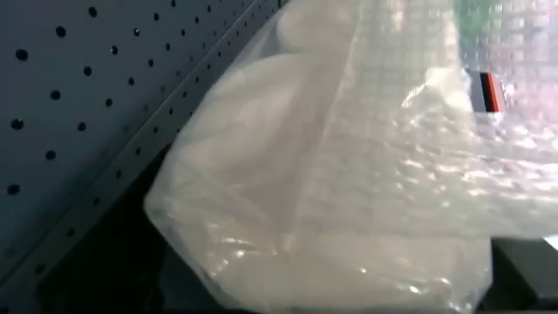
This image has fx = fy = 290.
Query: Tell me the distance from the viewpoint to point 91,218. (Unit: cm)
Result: roughly 22.1 cm
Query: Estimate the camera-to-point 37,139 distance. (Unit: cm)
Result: roughly 18.4 cm
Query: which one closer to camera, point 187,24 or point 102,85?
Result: point 102,85
